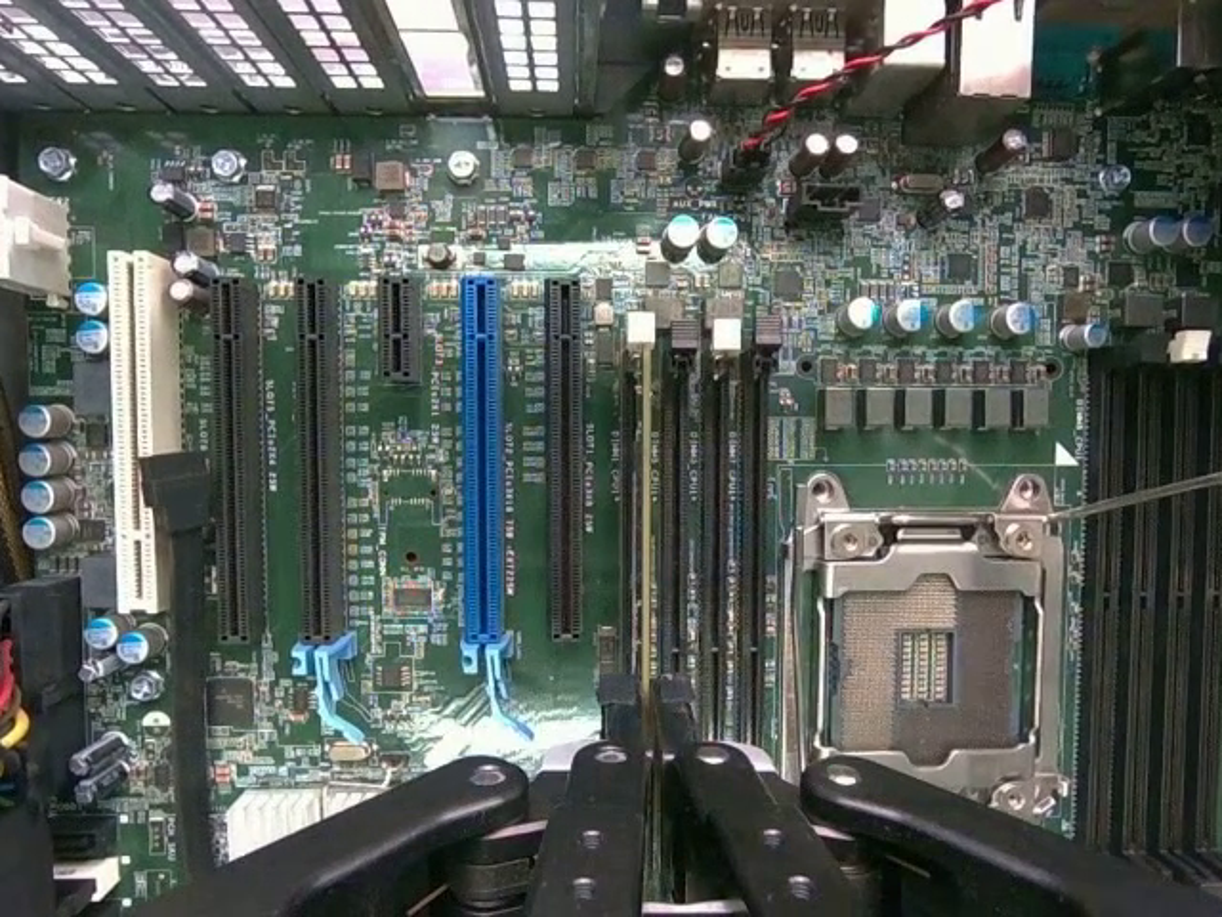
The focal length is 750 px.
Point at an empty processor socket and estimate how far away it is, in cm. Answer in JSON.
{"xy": [927, 660], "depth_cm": 19.9}
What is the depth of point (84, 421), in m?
0.189
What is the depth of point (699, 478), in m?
0.195
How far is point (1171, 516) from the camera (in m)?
0.200
